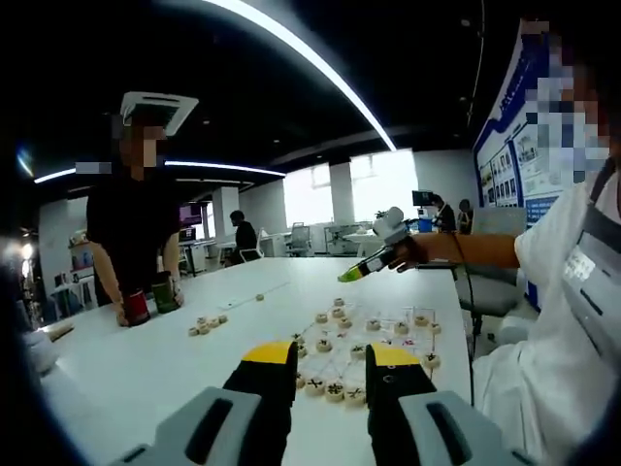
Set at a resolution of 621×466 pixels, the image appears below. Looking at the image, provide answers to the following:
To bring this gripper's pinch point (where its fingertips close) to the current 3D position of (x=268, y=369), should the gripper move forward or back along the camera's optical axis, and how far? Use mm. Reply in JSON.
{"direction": "back", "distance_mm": 48}

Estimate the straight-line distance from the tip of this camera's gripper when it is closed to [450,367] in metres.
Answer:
0.236

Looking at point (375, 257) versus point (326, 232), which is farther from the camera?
point (326, 232)

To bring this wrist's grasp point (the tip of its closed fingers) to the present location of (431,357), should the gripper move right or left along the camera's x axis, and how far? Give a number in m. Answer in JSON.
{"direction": "right", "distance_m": 0.158}

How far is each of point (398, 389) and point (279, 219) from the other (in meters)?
6.395

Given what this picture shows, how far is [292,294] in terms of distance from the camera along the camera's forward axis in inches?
24.45

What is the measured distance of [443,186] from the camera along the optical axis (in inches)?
157.23

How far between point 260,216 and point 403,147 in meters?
4.851

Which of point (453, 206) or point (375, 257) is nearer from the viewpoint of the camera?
point (375, 257)

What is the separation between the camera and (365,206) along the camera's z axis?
4.923 meters

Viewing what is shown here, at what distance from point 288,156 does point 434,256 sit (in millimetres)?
5053

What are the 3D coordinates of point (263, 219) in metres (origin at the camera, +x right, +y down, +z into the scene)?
(-2.031, -1.024, 6.513)

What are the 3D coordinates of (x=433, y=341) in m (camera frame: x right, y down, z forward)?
(0.186, 0.155, 0.294)

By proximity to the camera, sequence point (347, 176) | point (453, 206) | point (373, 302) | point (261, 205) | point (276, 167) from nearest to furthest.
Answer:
point (373, 302) < point (453, 206) < point (347, 176) < point (276, 167) < point (261, 205)

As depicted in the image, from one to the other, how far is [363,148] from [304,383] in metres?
5.218

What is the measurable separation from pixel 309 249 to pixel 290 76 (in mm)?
3471

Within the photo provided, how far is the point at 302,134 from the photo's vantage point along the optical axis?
3.746 m

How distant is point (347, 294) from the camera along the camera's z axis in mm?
583

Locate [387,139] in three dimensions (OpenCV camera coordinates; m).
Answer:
(1.257, -2.241, 3.553)

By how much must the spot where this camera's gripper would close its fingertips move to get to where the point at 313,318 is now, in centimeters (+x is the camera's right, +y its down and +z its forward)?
(-2.3, 10.4, 32.5)

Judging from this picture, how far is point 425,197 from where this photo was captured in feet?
13.609

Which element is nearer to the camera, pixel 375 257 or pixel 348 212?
pixel 375 257

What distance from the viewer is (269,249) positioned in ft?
14.407

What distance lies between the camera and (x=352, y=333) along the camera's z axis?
36.9cm

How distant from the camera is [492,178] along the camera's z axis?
2.555m

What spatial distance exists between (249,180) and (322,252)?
3.370 meters

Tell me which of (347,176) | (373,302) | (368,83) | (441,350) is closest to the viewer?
(441,350)
